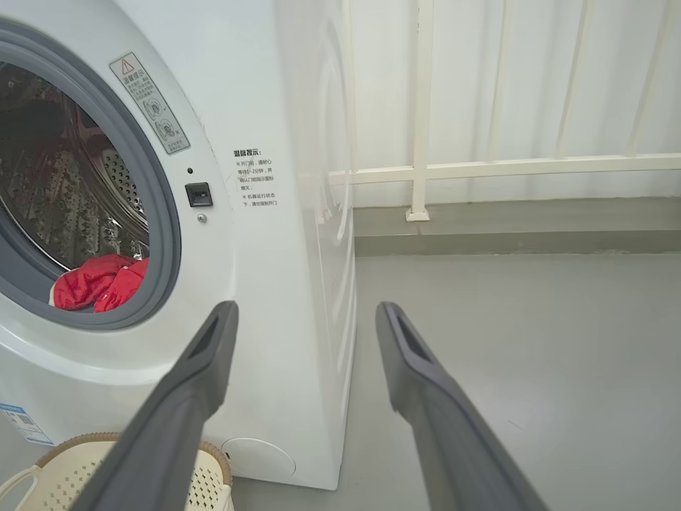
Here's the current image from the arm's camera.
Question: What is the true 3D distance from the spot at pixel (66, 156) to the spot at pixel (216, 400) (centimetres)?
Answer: 82.7

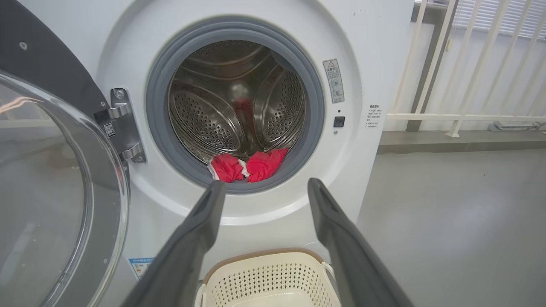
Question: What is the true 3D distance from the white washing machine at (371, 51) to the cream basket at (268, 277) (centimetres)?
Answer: 58.7

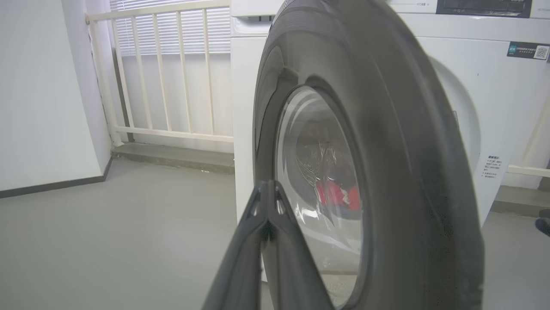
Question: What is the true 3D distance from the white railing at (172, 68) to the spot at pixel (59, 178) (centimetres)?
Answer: 108.0

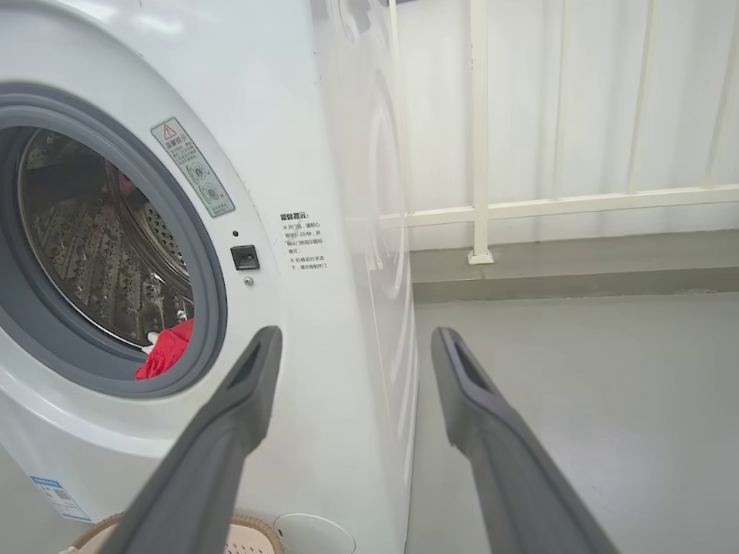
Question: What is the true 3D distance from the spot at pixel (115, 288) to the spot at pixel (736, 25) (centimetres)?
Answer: 156.4

